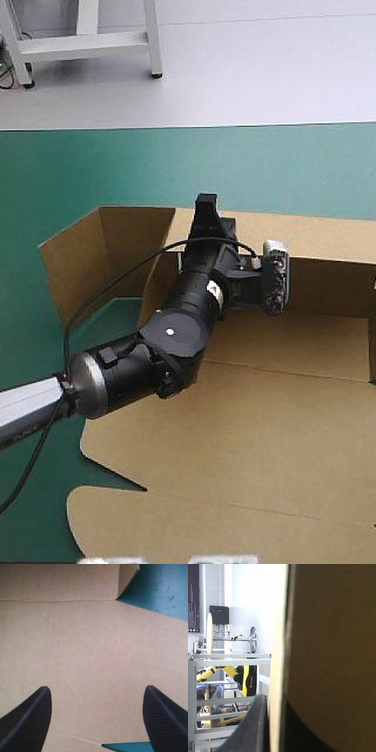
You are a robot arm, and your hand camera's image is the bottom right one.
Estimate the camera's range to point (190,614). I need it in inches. 149.8 inches
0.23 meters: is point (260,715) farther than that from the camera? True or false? false
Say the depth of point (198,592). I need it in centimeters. 379.8 centimeters
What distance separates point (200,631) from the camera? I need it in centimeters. 392.4 centimeters
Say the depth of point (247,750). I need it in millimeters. 69 millimeters
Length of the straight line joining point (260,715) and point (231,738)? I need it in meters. 0.019 meters
